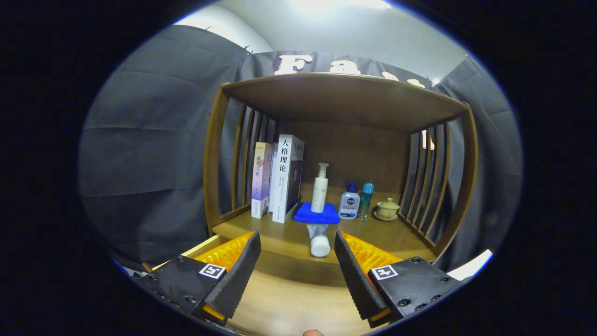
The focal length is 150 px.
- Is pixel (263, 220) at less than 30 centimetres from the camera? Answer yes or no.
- no
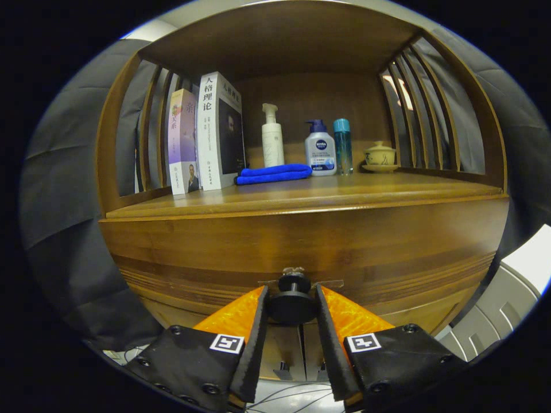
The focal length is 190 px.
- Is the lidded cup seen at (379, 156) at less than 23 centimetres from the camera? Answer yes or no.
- no
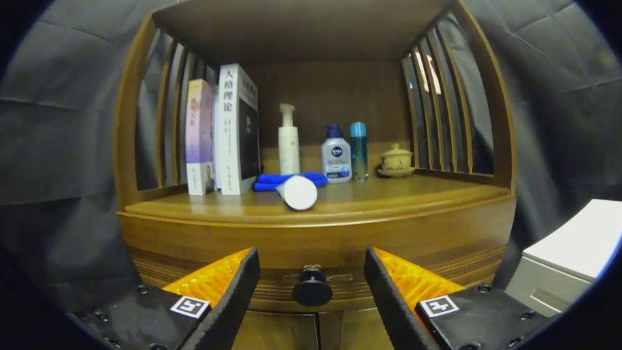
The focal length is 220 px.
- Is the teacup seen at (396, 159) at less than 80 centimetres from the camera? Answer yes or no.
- yes
